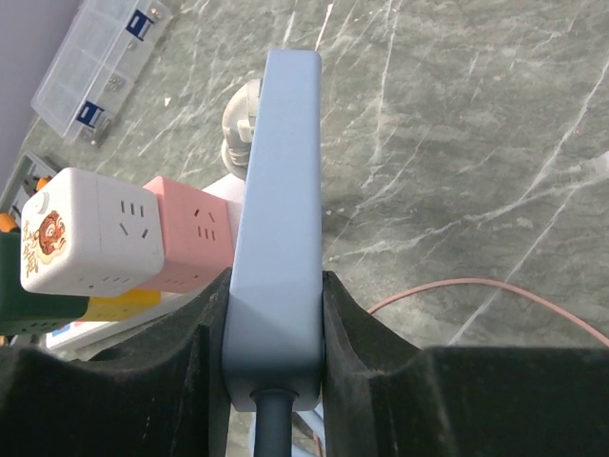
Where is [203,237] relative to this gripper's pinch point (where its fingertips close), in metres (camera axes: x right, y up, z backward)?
(-0.059, 0.012, -0.127)

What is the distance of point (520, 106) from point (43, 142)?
62.1 cm

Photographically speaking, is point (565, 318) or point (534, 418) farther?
point (565, 318)

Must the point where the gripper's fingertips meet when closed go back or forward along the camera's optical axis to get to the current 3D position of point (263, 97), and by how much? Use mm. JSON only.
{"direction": "forward", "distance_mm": 32}

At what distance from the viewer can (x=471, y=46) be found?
0.288m

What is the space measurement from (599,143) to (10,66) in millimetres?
755

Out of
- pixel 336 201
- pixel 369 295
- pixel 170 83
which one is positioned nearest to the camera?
pixel 369 295

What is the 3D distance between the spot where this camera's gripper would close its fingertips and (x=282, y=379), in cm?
4.8

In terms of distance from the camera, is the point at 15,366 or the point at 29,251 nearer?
the point at 15,366

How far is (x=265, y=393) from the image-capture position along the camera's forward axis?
10.7 centimetres

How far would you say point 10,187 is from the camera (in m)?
0.572

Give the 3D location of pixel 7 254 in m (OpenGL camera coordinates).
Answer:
(-0.186, -0.016, -0.251)

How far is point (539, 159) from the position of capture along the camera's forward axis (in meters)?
0.249

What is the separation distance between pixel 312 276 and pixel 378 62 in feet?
0.842

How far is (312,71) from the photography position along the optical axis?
19.5 centimetres

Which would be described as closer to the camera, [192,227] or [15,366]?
[15,366]

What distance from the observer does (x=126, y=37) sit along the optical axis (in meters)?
0.468

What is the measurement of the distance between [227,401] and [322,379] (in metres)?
0.032

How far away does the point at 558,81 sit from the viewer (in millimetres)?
254

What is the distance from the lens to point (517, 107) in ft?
0.863

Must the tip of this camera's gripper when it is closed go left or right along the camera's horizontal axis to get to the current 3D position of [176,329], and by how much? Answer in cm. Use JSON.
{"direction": "left", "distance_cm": 1.9}

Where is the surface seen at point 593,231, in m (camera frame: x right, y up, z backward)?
(0.158, -0.002, -0.227)

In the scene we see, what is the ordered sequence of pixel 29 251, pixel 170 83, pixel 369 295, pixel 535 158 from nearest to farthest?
pixel 29 251, pixel 535 158, pixel 369 295, pixel 170 83

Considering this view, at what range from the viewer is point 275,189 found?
143 millimetres

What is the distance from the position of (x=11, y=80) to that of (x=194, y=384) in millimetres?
737

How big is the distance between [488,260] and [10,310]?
289 mm

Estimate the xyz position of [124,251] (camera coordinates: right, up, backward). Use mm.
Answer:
(-100, -13, -226)
